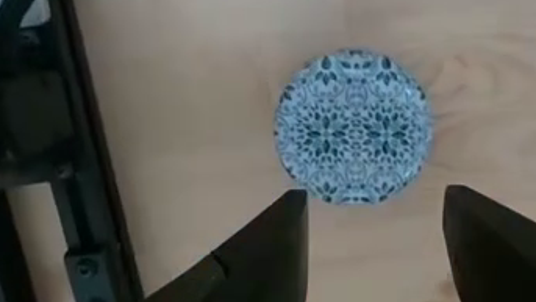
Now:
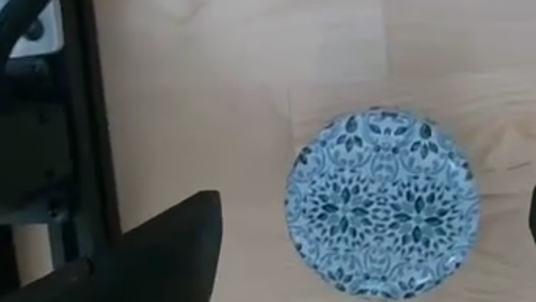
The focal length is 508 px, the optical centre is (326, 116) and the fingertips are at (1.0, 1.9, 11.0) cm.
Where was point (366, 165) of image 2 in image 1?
[341, 95]
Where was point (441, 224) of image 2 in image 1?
[404, 136]
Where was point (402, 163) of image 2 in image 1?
[370, 90]
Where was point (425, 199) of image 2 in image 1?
[391, 118]
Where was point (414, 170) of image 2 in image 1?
[380, 95]
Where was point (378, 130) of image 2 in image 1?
[349, 66]
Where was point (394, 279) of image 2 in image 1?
[371, 185]
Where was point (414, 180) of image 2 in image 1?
[381, 103]
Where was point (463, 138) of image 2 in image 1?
[412, 69]
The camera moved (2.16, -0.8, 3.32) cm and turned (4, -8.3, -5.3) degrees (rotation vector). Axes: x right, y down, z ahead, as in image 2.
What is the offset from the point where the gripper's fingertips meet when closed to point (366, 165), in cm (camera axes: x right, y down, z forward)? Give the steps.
Same point in image 1: (341, 95)
Lens distortion: small
Without the rotation = (341, 95) rotated by (-4, 8.3, 5.3) degrees = (416, 135)
Parallax in x = 416 - 366 = 50 px
Pixels from centre = 416 - 326 = 90 px
Depth = (focal length × move right - pixels from centre × move ahead) / parallax = (508 × 2.16 - 90 × 3.32) / 50 = (1097.28 - 298.8) / 50 = 798.48 / 50 = 16.0 cm
Right of the camera = (x - centre x) × depth / focal length = (366 - 326) × 16.0 / 508 = 1.3 cm
Down from the camera = (y - centre y) × depth / focal length = (165 - 116) × 16.0 / 508 = 1.5 cm
From the fingertips = (right, down, depth) - fingertips = (1.3, 1.5, 16.0) - (1.0, 1.9, 11.0) = (0.3, -0.4, 5.0) cm
If I closed now, would that point be between the fingertips? no
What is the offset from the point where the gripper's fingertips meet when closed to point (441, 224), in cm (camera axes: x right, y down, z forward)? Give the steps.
Same point in image 1: (404, 136)
Lens distortion: small
Without the rotation = (404, 136) rotated by (-4, 8.3, 5.3) degrees = (478, 184)
Parallax in y = 184 - 224 = -40 px
Pixels from centre = 184 - 116 = 68 px
Depth = (focal length × move down - pixels from centre × move ahead) / parallax = (508 × (-0.8) - 68 × 3.32) / (-40) = (-406.4 - 225.76) / (-40) = -632.16 / (-40) = 15.8 cm
Right of the camera = (x - centre x) × depth / focal length = (441 - 326) × 15.8 / 508 = 3.6 cm
Down from the camera = (y - centre y) × depth / focal length = (224 - 116) × 15.8 / 508 = 3.4 cm
From the fingertips = (right, down, depth) - fingertips = (3.6, 3.4, 15.8) - (1.0, 1.9, 11.0) = (2.6, 1.5, 4.8) cm
If I closed now, would that point be between the fingertips? no
